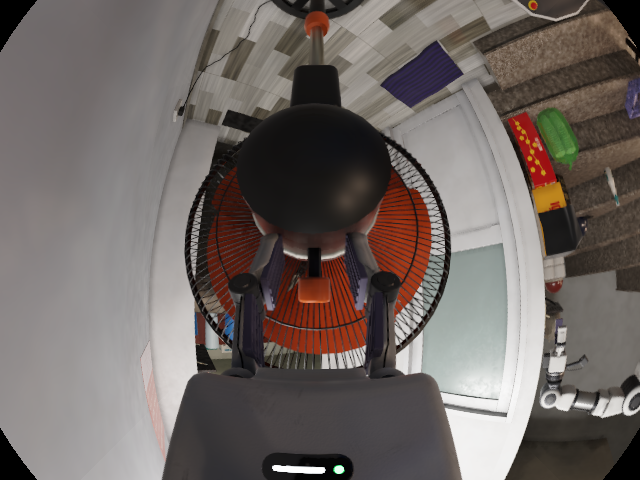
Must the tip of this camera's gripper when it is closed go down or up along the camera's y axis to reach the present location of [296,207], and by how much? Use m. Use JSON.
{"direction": "up", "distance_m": 0.031}

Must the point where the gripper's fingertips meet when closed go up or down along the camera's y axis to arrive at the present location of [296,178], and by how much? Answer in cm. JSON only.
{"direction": "up", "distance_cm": 4.6}

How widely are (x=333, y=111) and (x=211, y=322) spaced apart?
0.957ft

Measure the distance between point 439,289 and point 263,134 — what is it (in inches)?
12.52

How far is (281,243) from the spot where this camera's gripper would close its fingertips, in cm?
2.4

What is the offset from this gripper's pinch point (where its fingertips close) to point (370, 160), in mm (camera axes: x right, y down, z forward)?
(33, -60, -10)

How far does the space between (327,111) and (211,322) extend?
0.289m

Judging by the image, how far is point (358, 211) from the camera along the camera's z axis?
5.00 inches

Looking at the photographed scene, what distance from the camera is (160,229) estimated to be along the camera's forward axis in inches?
42.22

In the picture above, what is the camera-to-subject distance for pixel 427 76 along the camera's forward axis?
944 millimetres

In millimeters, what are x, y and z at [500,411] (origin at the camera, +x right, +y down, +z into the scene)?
(874, 830, 593)

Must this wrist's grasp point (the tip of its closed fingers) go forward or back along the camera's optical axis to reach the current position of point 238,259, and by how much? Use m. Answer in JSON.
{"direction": "forward", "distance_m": 0.185}

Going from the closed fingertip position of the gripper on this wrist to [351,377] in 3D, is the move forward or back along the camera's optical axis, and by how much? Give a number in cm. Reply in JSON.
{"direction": "back", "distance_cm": 8.2}

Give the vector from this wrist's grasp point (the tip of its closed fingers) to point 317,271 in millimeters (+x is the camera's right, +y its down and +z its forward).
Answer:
(2, 9, 17)

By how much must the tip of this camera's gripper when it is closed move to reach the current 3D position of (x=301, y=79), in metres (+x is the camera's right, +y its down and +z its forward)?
(-0.019, -0.208, 0.087)

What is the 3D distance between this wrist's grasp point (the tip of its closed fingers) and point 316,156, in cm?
6.2

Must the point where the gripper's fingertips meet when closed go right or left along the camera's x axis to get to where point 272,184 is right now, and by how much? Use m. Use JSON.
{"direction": "left", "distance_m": 0.023}

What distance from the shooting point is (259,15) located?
620 millimetres

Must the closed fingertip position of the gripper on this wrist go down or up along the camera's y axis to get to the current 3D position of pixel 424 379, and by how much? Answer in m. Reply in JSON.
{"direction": "down", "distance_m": 0.024}

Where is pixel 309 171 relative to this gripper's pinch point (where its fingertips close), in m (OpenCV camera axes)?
(-0.003, -0.051, -0.016)
